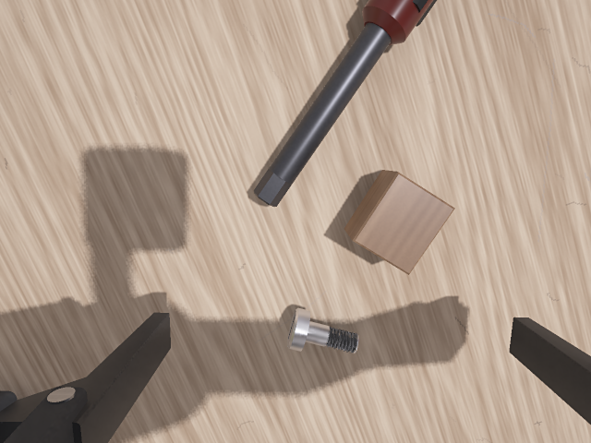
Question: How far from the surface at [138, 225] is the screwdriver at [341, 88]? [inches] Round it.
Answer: 4 inches.

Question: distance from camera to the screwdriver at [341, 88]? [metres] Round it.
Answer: 0.12 metres.

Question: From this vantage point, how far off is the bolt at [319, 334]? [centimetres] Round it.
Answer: 13 centimetres.

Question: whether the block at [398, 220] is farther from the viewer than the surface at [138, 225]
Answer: No.

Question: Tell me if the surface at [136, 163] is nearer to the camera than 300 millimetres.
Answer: Yes.

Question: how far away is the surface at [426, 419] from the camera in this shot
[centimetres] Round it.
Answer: 15 centimetres.

